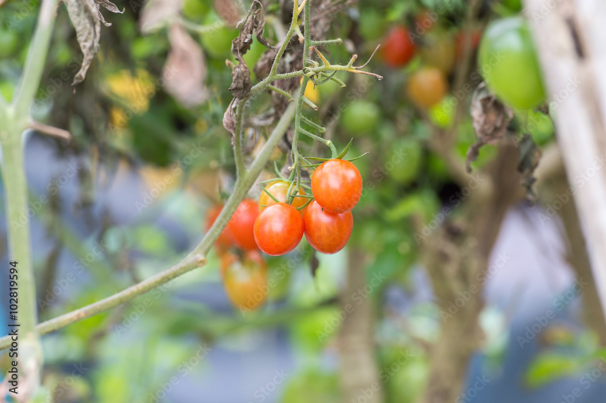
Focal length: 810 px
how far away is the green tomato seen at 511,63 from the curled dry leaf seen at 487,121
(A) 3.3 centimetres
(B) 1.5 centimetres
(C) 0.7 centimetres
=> A
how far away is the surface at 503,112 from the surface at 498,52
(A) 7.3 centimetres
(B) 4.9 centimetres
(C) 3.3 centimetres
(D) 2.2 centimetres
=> C
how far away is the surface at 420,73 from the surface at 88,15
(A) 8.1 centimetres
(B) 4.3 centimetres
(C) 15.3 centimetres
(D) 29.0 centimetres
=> D
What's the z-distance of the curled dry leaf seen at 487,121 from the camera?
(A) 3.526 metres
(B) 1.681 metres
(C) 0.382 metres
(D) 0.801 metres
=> C
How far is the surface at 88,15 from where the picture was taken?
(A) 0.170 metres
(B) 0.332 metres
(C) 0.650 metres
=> B
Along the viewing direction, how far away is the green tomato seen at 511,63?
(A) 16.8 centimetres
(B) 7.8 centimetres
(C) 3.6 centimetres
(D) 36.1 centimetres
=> D
